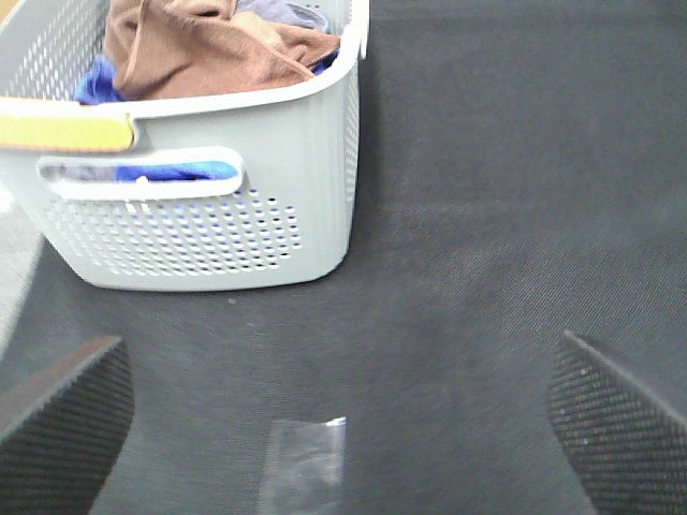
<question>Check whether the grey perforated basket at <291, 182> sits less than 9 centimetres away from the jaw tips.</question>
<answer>no</answer>
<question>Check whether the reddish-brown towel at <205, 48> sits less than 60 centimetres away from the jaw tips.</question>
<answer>yes</answer>
